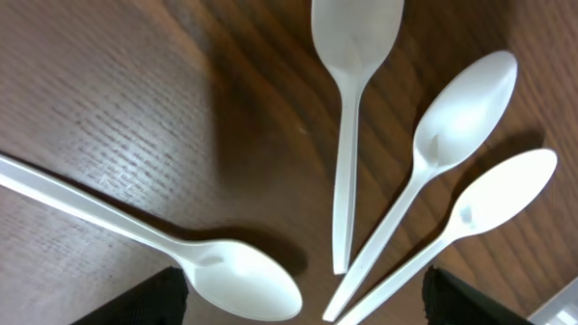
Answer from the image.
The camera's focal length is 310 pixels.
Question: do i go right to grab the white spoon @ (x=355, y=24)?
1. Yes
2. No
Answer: 1

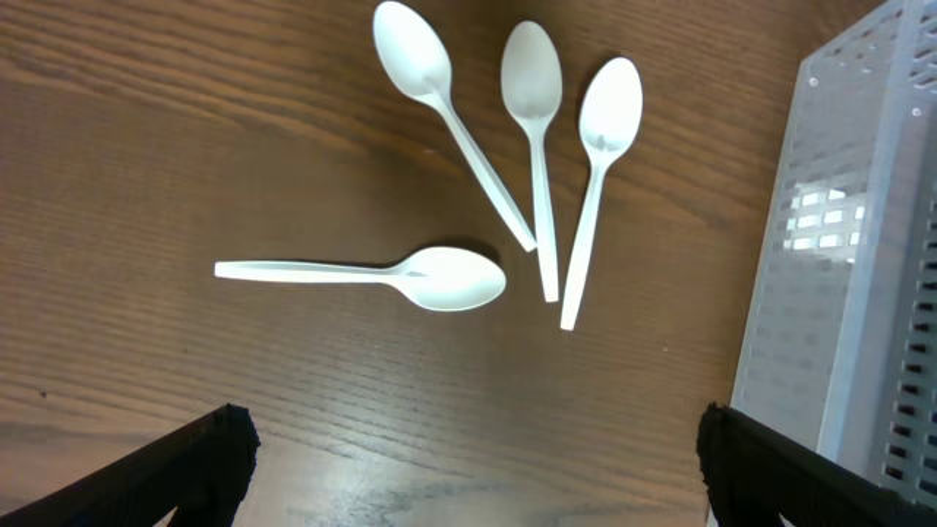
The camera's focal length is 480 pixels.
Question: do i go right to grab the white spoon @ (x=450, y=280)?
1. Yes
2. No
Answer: 2

